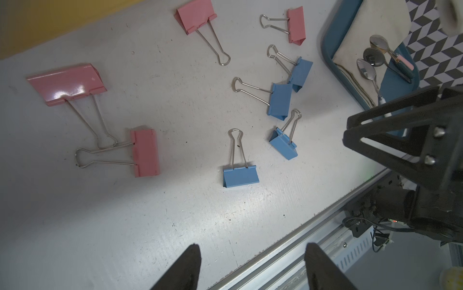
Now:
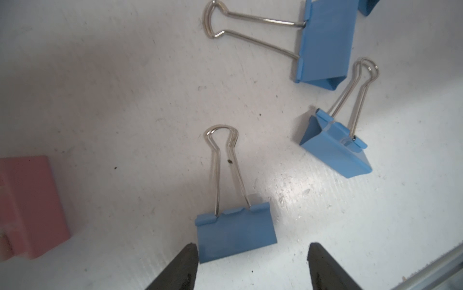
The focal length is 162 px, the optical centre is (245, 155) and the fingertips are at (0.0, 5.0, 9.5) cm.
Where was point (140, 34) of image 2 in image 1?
[205, 85]
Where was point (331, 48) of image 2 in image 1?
[282, 103]
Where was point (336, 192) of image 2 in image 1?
[283, 167]
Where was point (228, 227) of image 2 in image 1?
[238, 174]
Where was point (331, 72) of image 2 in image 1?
[282, 112]
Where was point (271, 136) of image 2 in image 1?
[256, 137]
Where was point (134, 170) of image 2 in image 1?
[195, 144]
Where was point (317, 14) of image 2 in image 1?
[277, 88]
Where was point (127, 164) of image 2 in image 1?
[192, 141]
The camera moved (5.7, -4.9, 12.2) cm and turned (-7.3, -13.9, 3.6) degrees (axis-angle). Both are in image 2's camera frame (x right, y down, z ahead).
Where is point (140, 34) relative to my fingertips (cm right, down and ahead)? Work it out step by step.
Match in image 1: (205, 85)
Lens distortion: small
With the camera's turn undone = (205, 85) rotated by (7.3, 13.9, -3.6) degrees = (239, 63)
Disparity in x = 239 - 140 = 99 px
Pixels from centre = 239 - 245 = -6 px
Depth = (focal length · move right - pixels from centre · move ahead) / disparity = (162 · 5.7 - (-6) · 12.2) / 99 = (923.4 - (-73.2)) / 99 = 996.6 / 99 = 10.1 cm
Right of the camera ≈ -6.6 cm
Down from the camera ≈ -7.0 cm
Offset = (right, down, depth) - fingertips = (-6.6, -7.0, 10.1) - (0.0, 5.0, 9.5) = (-6.6, -12.0, 0.6) cm
Would the fingertips close on that exact spot? no
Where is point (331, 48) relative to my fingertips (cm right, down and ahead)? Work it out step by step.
Match in image 1: (282, 103)
Lens distortion: small, but non-square pixels can throw off triangulation
Depth ≈ 10.8 cm
Right of the camera ≈ 5.7 cm
Down from the camera ≈ -6.7 cm
Offset = (right, down, depth) - fingertips = (5.7, -6.7, 10.8) - (0.0, 5.0, 9.5) = (5.7, -11.7, 1.3) cm
Would the fingertips close on that exact spot? no
